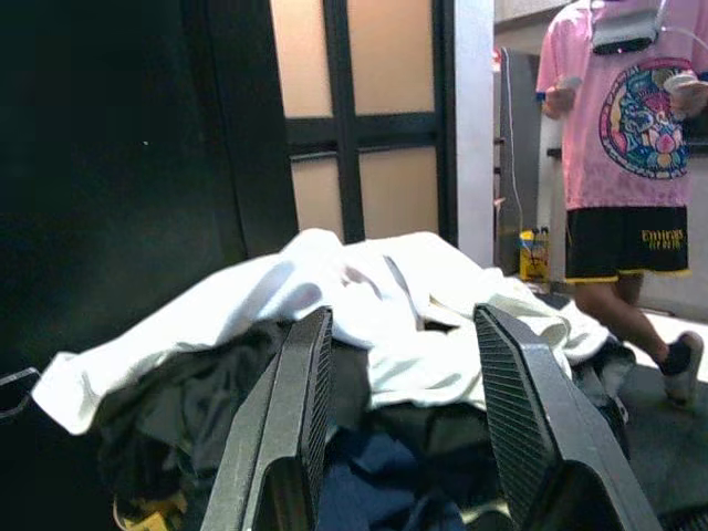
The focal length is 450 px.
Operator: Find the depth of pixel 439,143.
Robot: 112.7 cm
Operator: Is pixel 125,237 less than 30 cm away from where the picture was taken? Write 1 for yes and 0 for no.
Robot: 0
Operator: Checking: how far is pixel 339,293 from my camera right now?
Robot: 29.3 cm
